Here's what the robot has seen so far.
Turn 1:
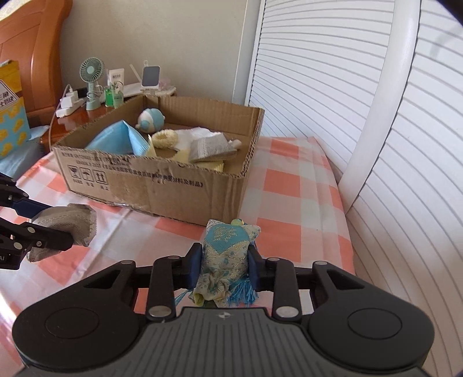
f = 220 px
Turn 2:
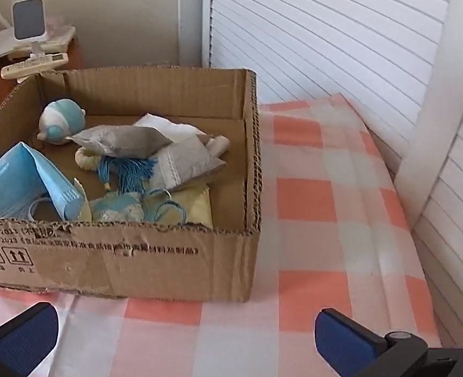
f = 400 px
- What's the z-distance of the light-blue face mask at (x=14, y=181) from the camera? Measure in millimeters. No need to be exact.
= 287
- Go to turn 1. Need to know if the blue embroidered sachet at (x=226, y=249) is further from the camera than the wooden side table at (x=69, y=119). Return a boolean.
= false
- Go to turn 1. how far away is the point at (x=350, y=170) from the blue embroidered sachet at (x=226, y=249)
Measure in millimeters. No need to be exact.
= 283
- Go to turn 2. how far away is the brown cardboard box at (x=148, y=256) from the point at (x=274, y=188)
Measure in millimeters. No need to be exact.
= 166
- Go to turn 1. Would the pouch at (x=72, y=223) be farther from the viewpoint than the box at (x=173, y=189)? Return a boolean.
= false
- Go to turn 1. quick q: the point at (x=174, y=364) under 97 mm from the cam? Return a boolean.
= true
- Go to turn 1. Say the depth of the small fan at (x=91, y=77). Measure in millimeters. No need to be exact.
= 590
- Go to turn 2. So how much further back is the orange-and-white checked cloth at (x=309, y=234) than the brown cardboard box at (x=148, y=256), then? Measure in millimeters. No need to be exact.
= 93
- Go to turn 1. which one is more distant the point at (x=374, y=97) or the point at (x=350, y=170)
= point at (x=350, y=170)
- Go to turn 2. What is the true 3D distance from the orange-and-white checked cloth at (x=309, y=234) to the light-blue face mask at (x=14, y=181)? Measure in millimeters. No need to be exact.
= 246
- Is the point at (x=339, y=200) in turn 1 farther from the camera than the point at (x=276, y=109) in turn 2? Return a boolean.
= false
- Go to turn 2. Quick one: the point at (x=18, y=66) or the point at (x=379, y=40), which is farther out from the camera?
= point at (x=18, y=66)
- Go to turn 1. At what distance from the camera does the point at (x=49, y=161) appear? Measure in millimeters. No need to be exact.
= 299
